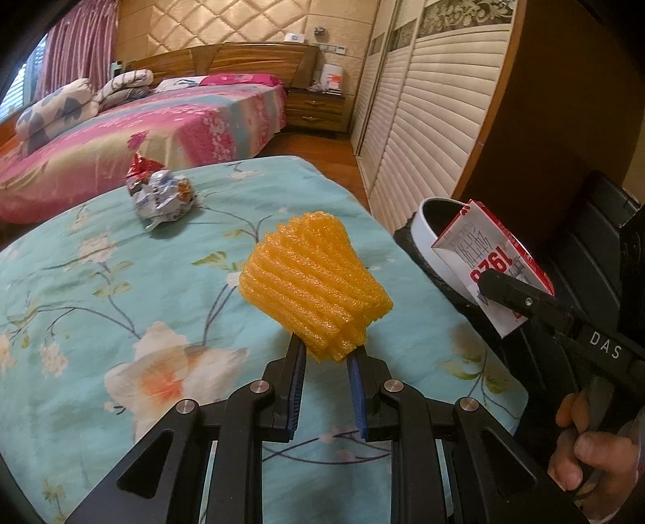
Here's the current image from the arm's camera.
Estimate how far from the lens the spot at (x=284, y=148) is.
162.6 centimetres
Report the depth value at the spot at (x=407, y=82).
78.7 centimetres
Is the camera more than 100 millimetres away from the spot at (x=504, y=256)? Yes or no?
yes
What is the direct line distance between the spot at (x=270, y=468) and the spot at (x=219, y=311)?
12.2 centimetres
